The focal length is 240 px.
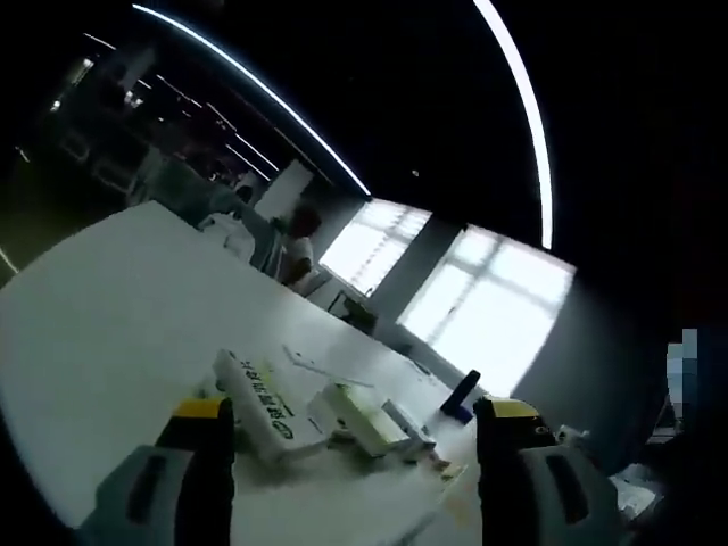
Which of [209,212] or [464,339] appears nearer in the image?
[209,212]

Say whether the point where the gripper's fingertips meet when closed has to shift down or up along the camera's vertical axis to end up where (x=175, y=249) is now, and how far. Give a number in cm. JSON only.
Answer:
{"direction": "up", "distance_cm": 14.2}

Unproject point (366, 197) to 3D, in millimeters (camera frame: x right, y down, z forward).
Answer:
(132, -1968, 4965)

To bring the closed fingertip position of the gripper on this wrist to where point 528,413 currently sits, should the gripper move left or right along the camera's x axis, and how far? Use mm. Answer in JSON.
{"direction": "right", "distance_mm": 72}

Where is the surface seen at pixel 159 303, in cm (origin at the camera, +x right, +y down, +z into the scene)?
(-28.6, 2.1, 25.3)

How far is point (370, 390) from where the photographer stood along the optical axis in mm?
579

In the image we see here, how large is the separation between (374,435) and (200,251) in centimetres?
63.9

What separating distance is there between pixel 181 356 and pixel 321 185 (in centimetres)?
616.2

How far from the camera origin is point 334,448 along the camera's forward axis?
266 mm

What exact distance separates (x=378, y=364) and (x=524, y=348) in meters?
2.02

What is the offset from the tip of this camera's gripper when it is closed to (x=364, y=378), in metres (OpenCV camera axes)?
(0.013, 0.201, 0.517)

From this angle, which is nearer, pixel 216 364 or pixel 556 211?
pixel 216 364

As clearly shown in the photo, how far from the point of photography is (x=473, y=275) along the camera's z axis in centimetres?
281.7

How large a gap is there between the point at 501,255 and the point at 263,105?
5.05 meters

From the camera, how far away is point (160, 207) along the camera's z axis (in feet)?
1.89

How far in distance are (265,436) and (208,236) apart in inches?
34.40

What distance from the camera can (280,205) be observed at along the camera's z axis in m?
5.35

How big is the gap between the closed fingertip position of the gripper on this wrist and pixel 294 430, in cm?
10.1

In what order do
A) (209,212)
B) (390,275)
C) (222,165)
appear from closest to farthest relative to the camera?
(209,212) → (390,275) → (222,165)

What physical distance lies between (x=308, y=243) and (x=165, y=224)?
1.42 meters

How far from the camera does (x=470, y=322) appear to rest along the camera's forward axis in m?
2.58

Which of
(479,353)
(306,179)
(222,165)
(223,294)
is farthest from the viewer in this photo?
(306,179)

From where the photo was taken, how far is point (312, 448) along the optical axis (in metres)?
0.18

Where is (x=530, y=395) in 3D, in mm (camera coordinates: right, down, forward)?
(1679, 1058, 1762)

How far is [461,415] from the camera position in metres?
0.92

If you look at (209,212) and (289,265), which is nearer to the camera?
(209,212)

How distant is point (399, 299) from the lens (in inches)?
128.96
